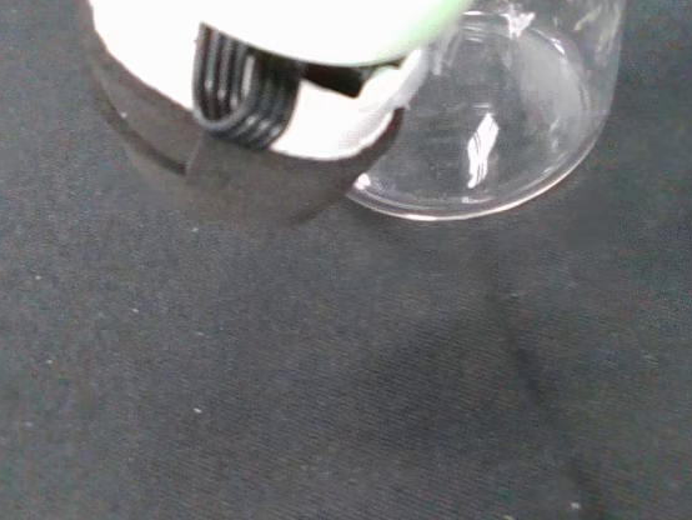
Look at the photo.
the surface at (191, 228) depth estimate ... 15.9 cm
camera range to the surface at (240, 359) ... 14.3 cm
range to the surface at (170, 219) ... 16.1 cm
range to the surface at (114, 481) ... 13.2 cm
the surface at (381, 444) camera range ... 13.2 cm
